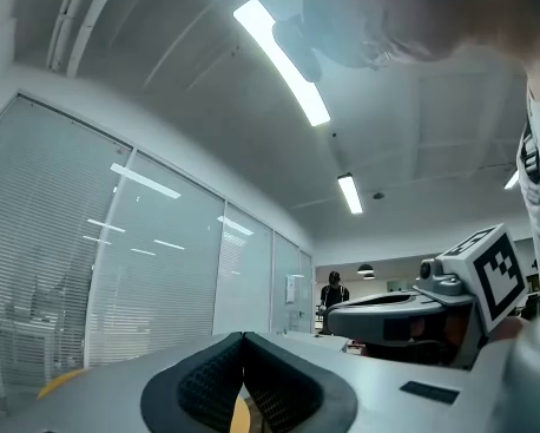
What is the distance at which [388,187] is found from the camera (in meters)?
3.507

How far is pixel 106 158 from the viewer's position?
107.1 cm

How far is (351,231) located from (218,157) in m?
3.564

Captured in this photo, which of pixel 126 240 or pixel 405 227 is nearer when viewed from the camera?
pixel 126 240

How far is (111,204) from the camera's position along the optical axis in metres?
1.051

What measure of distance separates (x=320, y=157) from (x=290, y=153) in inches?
20.13

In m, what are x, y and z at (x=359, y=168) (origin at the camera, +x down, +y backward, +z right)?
(-0.907, -3.182, 1.623)

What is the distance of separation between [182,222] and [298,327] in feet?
10.088

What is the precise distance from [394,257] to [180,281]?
436.8cm

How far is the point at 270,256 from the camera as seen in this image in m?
2.765

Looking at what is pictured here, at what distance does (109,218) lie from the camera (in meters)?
1.015

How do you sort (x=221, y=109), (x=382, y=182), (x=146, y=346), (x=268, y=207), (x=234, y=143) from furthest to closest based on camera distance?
1. (x=382, y=182)
2. (x=268, y=207)
3. (x=234, y=143)
4. (x=221, y=109)
5. (x=146, y=346)

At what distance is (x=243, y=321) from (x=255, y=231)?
1243mm

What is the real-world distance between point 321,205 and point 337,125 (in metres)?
2.087

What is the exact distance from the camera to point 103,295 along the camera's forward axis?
83.8 cm

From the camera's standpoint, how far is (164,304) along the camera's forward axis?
3.991 ft

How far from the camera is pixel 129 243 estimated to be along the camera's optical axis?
1.107 metres

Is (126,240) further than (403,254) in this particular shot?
No

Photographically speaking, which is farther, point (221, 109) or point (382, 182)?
point (382, 182)

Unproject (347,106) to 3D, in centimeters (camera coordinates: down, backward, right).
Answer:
(-148.1, -222.8, 104.8)

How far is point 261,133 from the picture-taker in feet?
8.612

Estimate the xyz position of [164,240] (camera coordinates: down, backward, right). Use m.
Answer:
(0.185, -1.376, -0.918)

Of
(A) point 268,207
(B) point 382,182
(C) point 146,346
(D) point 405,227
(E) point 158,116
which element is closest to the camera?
(C) point 146,346
